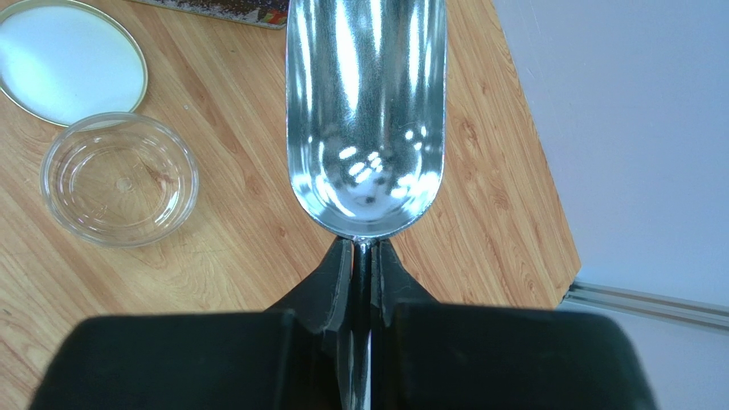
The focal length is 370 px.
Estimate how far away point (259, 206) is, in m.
0.329
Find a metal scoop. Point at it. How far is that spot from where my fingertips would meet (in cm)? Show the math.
Where the fingertips would meet: pixel (358, 246), depth: about 14.9 cm
Metal scoop: pixel (365, 46), depth: about 11.5 cm
Ahead = object depth - fingertip depth = 11.5 - 14.9 = -3.4 cm
Right of the fingertips: about 0.3 cm
Down from the fingertips: about -6.7 cm
Straight-line distance = sqrt(ahead^2 + right^2 + down^2) = sqrt((-3.4)^2 + 0.3^2 + (-6.7)^2) = 7.5 cm
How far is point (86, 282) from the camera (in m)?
0.257
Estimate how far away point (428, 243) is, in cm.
45.2
